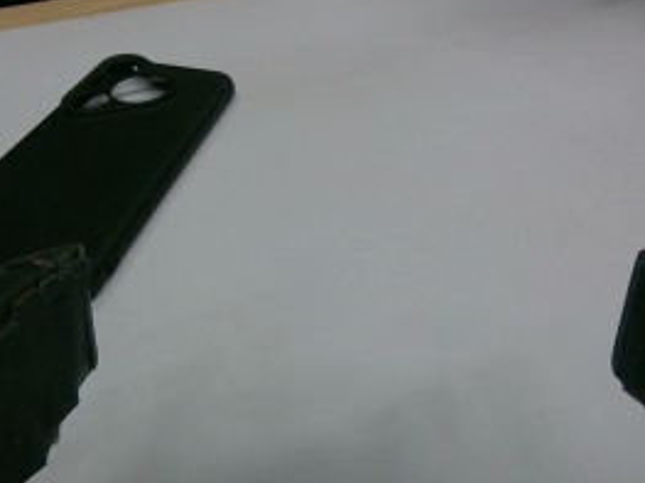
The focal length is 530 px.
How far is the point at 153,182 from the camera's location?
0.725ft

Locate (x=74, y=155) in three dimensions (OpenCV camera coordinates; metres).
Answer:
(-0.109, -0.038, 0.230)

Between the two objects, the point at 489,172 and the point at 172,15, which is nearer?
the point at 489,172

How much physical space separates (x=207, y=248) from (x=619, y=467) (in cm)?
15.4

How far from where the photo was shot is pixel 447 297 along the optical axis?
0.20 meters

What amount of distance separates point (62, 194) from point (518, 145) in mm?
211

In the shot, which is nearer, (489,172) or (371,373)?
(371,373)

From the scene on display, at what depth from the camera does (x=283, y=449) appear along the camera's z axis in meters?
0.15

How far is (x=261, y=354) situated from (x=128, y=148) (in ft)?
0.39

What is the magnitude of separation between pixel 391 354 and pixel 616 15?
34.0cm

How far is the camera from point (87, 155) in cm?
23.1

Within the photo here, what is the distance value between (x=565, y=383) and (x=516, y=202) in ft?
0.29

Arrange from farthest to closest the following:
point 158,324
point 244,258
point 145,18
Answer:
point 145,18
point 244,258
point 158,324

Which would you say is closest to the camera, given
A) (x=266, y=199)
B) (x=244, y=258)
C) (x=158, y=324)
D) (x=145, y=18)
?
(x=158, y=324)

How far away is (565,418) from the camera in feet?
0.54

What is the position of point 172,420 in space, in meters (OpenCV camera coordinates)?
(-0.045, 0.054, 0.157)

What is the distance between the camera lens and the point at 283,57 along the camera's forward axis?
32.3 centimetres

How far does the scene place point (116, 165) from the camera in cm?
22.7

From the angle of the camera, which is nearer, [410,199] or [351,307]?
[351,307]

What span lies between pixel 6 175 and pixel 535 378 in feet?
0.72

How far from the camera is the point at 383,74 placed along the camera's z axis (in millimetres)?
312

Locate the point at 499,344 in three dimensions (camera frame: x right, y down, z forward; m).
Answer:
(0.060, 0.035, 0.182)

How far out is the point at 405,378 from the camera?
0.17 meters
